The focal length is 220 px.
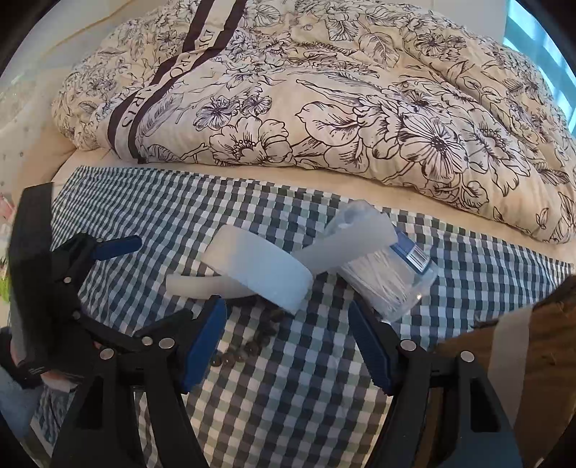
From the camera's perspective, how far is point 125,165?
33.4 centimetres

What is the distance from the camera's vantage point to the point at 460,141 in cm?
17.5

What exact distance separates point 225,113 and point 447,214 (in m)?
0.29

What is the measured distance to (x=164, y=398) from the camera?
0.145ft

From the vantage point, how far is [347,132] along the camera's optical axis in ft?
0.66

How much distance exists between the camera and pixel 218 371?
6.24 inches

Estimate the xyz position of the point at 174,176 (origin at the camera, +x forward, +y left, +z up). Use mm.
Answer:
(277, 161, 92)

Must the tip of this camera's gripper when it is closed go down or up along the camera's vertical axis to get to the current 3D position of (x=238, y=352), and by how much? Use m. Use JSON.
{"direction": "down", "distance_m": 0.055}

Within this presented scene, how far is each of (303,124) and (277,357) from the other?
22.2 centimetres

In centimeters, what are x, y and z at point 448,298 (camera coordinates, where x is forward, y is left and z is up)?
(16.3, -15.0, -5.3)

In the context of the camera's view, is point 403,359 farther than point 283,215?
No

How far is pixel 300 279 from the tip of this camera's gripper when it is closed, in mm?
17

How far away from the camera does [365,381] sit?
0.470ft

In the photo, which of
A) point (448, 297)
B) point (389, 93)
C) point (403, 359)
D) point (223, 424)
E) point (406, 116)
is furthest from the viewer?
point (389, 93)

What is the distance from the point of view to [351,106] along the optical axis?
0.657 ft

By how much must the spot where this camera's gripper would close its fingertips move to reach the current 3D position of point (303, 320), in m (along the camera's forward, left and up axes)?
(0.047, -0.012, -0.029)

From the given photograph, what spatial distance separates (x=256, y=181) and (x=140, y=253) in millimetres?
163

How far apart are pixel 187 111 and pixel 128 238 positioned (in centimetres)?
20.2

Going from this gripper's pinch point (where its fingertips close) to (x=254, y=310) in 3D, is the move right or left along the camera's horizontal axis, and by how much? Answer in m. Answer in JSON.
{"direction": "left", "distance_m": 0.030}

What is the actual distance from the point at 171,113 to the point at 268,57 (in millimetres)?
247

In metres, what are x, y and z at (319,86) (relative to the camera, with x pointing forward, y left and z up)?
(0.219, -0.039, 0.187)

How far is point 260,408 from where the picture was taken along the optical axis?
0.14 m

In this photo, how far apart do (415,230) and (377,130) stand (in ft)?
0.35

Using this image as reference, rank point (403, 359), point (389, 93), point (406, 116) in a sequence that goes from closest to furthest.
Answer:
point (403, 359)
point (406, 116)
point (389, 93)

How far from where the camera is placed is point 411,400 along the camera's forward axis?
4.3 centimetres

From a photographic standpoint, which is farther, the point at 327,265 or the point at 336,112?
the point at 336,112
